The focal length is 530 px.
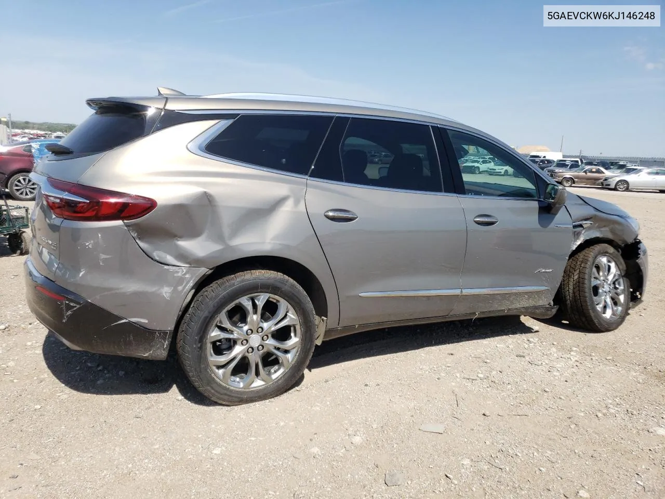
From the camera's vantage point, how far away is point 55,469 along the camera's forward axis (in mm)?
2570

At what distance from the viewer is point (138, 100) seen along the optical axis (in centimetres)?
305

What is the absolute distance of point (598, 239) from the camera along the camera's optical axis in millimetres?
4766

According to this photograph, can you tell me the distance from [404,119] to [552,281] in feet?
6.11

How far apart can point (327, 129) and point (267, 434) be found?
1.89m

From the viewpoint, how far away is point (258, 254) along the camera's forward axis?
3027 millimetres

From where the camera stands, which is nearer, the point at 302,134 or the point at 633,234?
the point at 302,134

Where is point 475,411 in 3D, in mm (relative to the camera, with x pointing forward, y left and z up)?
(3295, -882, -1001)

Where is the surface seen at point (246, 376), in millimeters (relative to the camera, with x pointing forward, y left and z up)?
(3195, 516, -762)

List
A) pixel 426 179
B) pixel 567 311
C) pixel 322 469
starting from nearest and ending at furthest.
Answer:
pixel 322 469, pixel 426 179, pixel 567 311

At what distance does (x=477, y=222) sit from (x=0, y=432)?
10.5 feet

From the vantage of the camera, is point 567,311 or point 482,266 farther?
point 567,311

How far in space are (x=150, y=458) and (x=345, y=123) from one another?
2284mm

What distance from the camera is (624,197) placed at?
23.4m

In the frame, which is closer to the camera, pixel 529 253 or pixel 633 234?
pixel 529 253

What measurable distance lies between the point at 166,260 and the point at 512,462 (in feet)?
6.92

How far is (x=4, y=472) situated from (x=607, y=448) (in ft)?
10.2

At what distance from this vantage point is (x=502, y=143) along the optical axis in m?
4.29

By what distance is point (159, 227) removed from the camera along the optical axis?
2.80m

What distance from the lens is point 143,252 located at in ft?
9.18

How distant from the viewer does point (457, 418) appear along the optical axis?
320 cm

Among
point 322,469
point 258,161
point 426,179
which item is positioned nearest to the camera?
point 322,469

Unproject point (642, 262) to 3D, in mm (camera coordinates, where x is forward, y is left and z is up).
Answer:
(5004, -2911, -120)
